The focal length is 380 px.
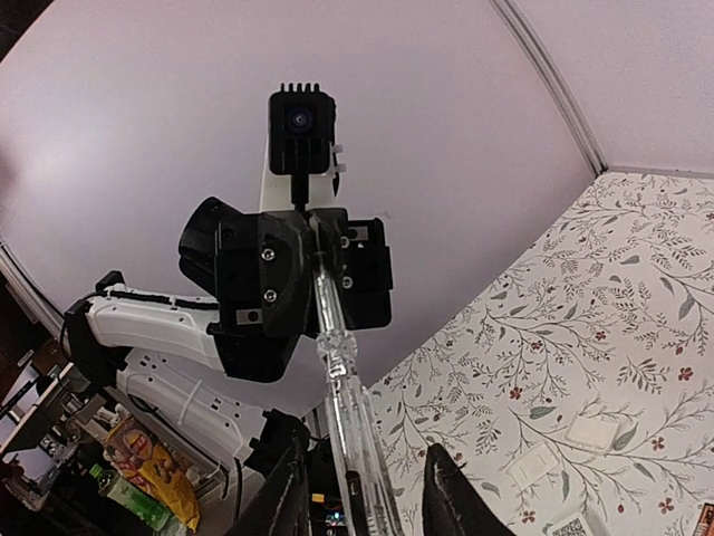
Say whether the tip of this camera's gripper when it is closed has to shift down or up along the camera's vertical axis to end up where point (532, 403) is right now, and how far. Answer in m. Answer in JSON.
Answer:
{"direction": "down", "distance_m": 0.107}

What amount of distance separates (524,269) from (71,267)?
0.786 metres

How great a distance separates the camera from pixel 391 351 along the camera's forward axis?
68.7 cm

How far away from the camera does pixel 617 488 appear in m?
0.244

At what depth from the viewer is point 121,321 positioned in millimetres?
346

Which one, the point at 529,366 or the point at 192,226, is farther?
the point at 529,366

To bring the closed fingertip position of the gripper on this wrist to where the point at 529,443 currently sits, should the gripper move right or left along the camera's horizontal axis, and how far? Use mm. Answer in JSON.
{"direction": "right", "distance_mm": 183}

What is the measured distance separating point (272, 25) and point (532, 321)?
605mm

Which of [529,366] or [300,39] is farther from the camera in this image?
[300,39]

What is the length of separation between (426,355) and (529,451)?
0.916ft

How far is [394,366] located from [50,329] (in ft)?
2.171

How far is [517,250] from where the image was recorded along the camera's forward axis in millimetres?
699

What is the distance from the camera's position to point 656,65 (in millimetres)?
398

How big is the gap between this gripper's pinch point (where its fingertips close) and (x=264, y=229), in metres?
0.128

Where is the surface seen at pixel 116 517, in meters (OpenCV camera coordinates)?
(-2.363, 2.449, 2.627)

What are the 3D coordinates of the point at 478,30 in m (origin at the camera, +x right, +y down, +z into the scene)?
(0.220, -0.435, 0.589)

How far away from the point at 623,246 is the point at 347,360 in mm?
529

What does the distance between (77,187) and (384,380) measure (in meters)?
0.624

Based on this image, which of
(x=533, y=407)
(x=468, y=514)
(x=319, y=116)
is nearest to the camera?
(x=468, y=514)

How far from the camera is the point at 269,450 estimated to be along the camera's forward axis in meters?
0.412

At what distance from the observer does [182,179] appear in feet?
1.807

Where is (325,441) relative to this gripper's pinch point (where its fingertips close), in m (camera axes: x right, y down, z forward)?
(-0.056, 0.233, 0.481)

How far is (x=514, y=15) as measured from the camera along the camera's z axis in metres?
0.572

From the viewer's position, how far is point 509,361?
473mm

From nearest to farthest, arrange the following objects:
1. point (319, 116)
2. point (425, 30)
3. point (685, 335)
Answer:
point (319, 116) → point (685, 335) → point (425, 30)

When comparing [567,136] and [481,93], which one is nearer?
[481,93]

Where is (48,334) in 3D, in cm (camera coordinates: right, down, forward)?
(-69.1, 15.2, 64.4)
